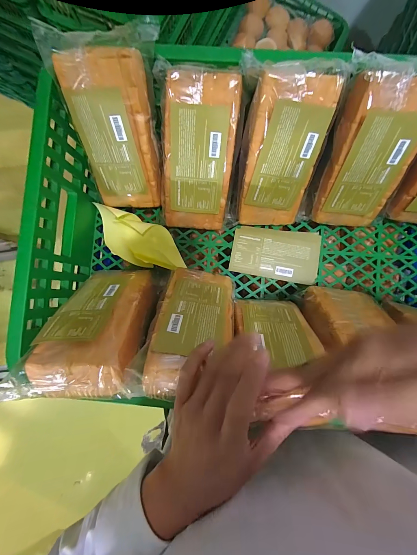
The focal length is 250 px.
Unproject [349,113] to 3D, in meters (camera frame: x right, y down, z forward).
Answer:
(0.163, -0.191, 0.296)

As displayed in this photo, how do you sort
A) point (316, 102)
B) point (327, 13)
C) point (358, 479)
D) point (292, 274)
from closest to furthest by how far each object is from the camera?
point (358, 479), point (316, 102), point (292, 274), point (327, 13)

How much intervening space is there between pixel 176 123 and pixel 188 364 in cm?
27.8

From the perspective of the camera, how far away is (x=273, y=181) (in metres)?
0.34

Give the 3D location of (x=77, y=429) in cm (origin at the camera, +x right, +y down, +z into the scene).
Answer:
(-86.7, 101.3, 169.2)

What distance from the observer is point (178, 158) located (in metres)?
0.33

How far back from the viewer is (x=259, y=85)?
0.28 meters

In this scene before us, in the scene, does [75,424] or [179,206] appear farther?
[75,424]

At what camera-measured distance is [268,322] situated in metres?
0.32

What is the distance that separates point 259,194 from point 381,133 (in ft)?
0.49

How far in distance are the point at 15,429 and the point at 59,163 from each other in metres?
1.70

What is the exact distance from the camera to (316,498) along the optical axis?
210 millimetres

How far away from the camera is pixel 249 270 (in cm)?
41.9

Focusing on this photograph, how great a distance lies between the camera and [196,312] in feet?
1.00

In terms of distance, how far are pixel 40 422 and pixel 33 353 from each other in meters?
1.71

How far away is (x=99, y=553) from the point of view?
23.2 centimetres

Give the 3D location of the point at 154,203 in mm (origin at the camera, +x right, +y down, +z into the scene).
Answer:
(-85, -116, 400)

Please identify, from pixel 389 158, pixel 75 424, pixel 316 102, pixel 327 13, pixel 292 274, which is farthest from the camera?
pixel 75 424

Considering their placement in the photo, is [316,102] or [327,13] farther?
[327,13]

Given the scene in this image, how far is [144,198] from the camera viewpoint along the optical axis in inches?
15.35

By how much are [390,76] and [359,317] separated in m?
0.26

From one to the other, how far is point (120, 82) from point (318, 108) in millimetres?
221

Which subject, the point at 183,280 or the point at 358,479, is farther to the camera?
the point at 183,280
